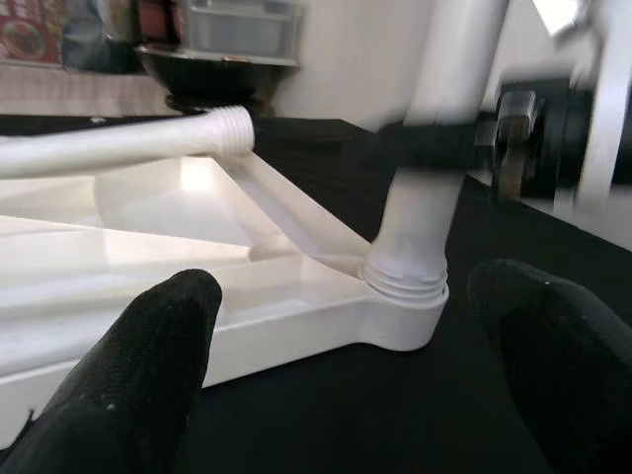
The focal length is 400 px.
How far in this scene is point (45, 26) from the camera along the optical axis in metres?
0.96

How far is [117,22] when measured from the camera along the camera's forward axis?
1029 mm

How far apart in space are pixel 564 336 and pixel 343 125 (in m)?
0.78

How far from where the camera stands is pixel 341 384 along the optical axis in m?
0.22

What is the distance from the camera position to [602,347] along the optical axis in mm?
63

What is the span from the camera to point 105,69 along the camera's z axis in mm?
1026

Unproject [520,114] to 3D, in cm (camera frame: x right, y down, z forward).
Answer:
(8.2, -4.9, 16.7)

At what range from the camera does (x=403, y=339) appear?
0.785ft

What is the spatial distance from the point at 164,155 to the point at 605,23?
13.41 inches

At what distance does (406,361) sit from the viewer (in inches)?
9.45

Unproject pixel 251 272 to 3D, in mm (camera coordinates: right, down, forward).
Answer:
(-42, 24, 253)

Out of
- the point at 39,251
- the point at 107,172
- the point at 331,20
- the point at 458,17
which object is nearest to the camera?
the point at 458,17

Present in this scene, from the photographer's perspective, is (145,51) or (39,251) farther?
(145,51)

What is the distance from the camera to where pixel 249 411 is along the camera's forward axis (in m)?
0.20

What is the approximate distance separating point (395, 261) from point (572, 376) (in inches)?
6.40

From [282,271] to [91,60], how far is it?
102.2cm

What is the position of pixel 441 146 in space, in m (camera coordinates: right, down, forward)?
(0.056, -0.039, 0.187)

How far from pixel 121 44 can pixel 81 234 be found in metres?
0.97

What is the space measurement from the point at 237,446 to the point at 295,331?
0.06 meters

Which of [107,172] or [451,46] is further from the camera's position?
[107,172]

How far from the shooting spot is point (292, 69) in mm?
1011

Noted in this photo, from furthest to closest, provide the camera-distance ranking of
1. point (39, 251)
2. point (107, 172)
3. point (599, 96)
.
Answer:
1. point (107, 172)
2. point (39, 251)
3. point (599, 96)
